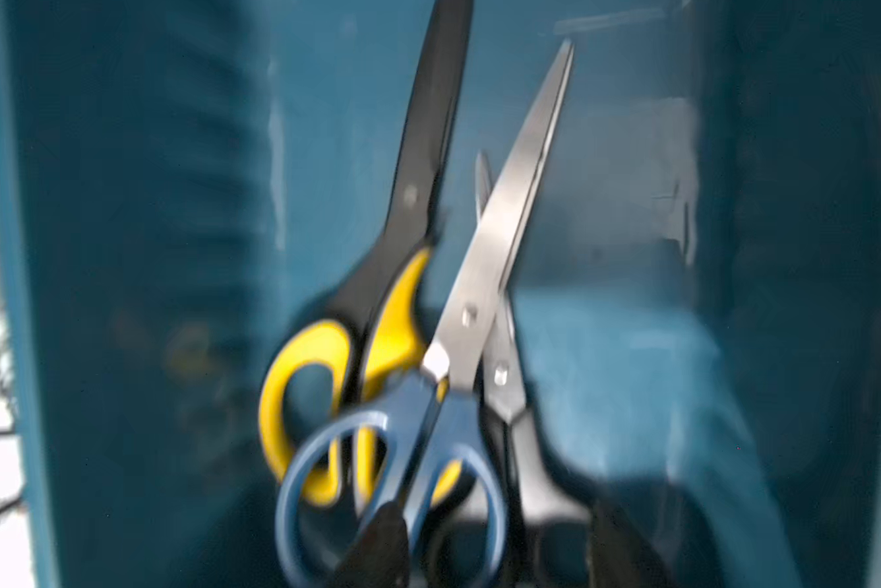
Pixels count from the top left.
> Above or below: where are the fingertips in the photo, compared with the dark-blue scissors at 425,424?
Below.
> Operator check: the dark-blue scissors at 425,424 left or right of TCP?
Left.
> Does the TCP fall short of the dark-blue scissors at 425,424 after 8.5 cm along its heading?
Nope.
